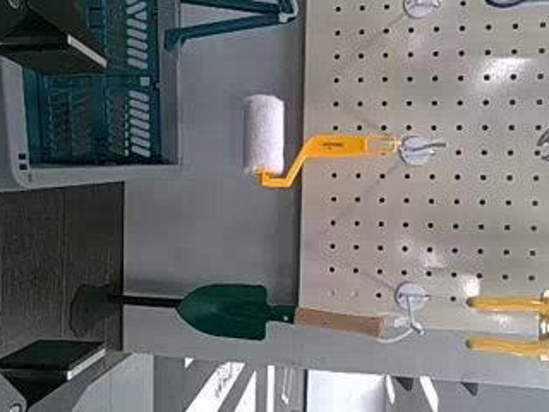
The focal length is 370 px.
Query: Guess how far the spot at pixel (96, 76) is from the lens. In inches, please. Answer in a sentence.
Result: The spot at pixel (96, 76) sits about 14.4 inches away.
Query: Does the gap between the lens and the spot at pixel (386, 48) exceed 24 inches?
Result: nope
Query: Need the closer of the spot at pixel (168, 26) and the spot at pixel (333, 347) to the camera. Answer in a sentence.
Result: The spot at pixel (168, 26) is closest.
Query: delta depth the spot at pixel (278, 342) vs the spot at pixel (508, 109)? In inches, please. Tell me briefly.
Result: Around 2.9 inches deeper.
Query: Measure the spot at pixel (96, 76) to the spot at pixel (168, 26), straight line. In inches, please. Tell me briefly.
Result: Straight line: 3.4 inches.
Query: At what distance from the camera does the spot at pixel (205, 127) appear? In inches, please. Tell me briefly.
Result: Close to 20.3 inches.
Query: Taking depth into account, what's the distance between the spot at pixel (508, 109) and the spot at pixel (333, 347)? In inches, please. Tell me briefly.
Result: About 14.2 inches, straight-line.
